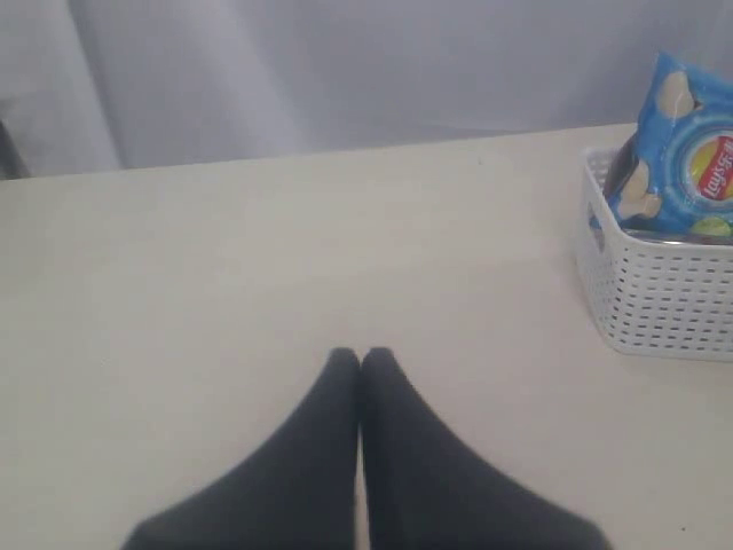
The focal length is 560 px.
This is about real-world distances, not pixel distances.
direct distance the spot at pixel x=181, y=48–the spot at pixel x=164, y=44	2 cm
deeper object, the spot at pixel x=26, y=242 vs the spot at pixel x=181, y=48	the spot at pixel x=181, y=48
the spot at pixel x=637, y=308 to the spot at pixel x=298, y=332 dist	24 cm
